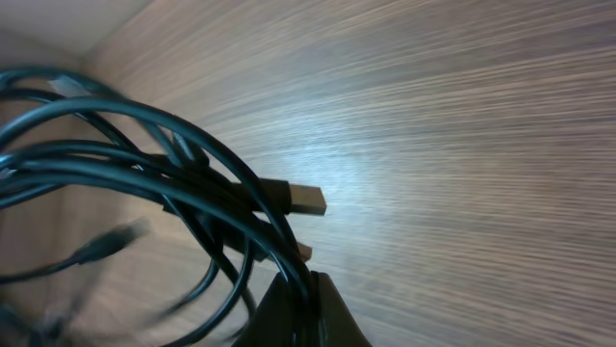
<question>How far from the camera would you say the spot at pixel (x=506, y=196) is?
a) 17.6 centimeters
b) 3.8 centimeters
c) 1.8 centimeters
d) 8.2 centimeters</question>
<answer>a) 17.6 centimeters</answer>
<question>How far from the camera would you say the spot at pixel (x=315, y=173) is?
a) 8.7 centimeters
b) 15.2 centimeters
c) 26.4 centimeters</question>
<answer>c) 26.4 centimeters</answer>
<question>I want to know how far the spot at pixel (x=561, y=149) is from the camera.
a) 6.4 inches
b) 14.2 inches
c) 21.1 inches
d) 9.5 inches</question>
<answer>a) 6.4 inches</answer>
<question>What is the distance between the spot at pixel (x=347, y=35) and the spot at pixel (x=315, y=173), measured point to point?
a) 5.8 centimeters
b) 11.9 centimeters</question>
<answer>b) 11.9 centimeters</answer>
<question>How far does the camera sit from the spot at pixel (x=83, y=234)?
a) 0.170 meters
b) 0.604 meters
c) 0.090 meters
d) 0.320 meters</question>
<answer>b) 0.604 meters</answer>
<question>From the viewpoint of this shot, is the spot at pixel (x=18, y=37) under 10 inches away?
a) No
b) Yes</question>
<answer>a) No</answer>
